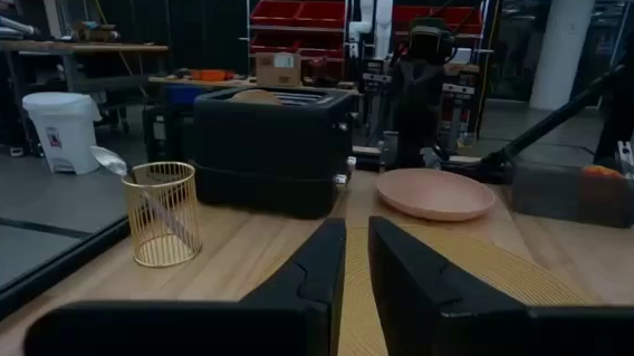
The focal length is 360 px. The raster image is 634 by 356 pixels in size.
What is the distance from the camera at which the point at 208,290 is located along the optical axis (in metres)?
0.373

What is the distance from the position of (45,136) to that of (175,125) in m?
0.942

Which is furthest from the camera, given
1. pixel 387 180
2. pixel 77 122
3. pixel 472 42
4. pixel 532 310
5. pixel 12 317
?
pixel 472 42

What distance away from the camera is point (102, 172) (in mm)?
2920

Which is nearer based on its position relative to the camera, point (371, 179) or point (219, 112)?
point (219, 112)

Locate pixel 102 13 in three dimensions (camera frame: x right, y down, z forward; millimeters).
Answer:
(-2510, -1920, 4246)

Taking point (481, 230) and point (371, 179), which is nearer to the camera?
point (481, 230)

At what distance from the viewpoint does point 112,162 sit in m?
0.406

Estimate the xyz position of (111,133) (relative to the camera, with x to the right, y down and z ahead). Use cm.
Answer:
(-215.5, -46.8, 383.3)

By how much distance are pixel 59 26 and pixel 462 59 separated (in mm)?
4617

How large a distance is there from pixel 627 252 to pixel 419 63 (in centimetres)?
39.0

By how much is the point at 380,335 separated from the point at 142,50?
3.824 metres

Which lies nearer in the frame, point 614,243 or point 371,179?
point 614,243

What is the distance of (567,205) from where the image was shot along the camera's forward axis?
0.554 m

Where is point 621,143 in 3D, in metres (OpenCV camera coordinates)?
(0.552, -0.063, 0.629)

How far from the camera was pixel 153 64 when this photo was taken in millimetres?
3735

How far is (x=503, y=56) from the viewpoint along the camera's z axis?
4.872m

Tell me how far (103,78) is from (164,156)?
40.93 inches

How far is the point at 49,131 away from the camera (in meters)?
2.698

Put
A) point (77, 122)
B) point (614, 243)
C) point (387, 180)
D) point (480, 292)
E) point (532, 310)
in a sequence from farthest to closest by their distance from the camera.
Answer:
point (77, 122)
point (387, 180)
point (614, 243)
point (480, 292)
point (532, 310)

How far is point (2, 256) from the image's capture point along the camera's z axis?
71.41 inches

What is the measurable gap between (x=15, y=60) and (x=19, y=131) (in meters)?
0.596

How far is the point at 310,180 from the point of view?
0.518 metres
